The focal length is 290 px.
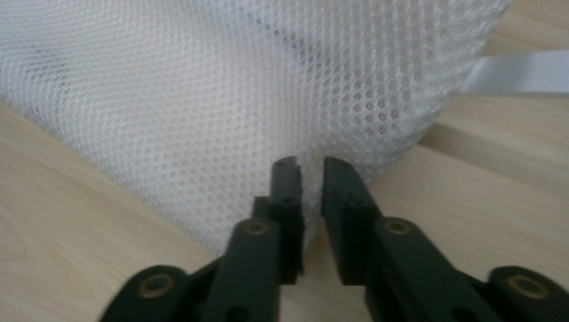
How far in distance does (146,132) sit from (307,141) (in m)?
0.068

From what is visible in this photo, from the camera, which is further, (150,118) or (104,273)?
(104,273)

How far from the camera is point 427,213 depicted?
0.397 feet

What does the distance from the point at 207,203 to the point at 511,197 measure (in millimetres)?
120

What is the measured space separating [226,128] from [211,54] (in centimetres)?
3.7

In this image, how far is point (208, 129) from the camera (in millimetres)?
120

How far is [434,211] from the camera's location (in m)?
0.120

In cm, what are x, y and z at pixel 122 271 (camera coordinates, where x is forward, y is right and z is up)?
(15.5, -8.6, -5.9)

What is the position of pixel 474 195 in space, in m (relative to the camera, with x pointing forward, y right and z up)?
(0.118, 0.077, -0.014)

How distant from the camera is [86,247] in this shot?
0.531 ft

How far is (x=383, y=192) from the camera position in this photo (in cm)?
11.4

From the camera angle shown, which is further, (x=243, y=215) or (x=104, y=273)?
(x=104, y=273)

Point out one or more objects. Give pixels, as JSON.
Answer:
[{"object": "mesh cloth", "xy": [222, 86]}, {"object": "white strap", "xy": [515, 74]}]

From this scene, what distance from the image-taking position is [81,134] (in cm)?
12.6

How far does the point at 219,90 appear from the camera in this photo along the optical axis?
0.125 meters

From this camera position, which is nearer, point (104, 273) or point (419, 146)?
point (419, 146)

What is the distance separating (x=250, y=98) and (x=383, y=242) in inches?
3.17

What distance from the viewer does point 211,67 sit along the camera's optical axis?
12.8 centimetres
